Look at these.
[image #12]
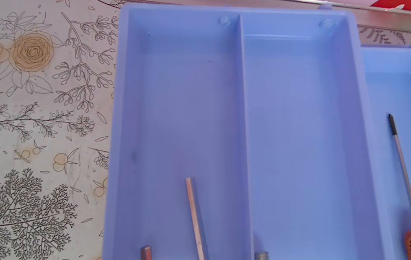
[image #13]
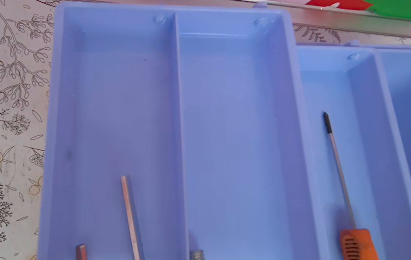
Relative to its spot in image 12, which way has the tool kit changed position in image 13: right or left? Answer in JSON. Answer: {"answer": "left"}
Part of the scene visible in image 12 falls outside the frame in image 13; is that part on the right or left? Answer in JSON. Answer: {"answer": "left"}
